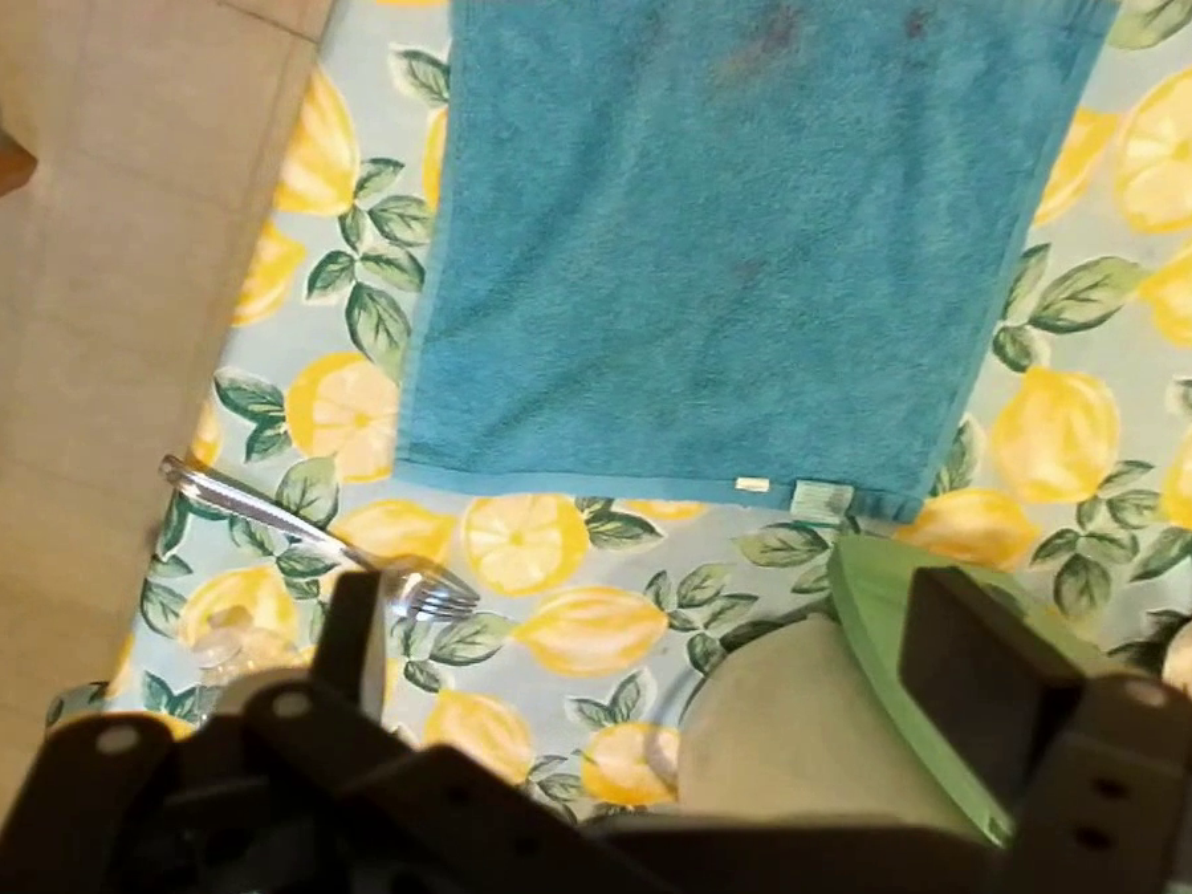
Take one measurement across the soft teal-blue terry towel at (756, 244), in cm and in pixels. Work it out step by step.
True span: about 29.6 cm
Opposite edges: (436, 224), (1012, 260)
Apparent span = sqrt((1012 - 436)^2 + (260 - 224)^2) = 577 px
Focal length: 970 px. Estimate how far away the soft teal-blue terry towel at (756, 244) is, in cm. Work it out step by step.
Distance from the camera = focal length * true span / apparent span = 970 * 29.6 / 577 = 49.8 cm
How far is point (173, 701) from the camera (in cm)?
63.7
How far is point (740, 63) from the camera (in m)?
0.458
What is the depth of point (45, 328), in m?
1.280
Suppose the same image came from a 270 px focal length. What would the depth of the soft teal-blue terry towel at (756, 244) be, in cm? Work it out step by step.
Distance from the camera = focal length * true span / apparent span = 270 * 29.6 / 577 = 13.9 cm
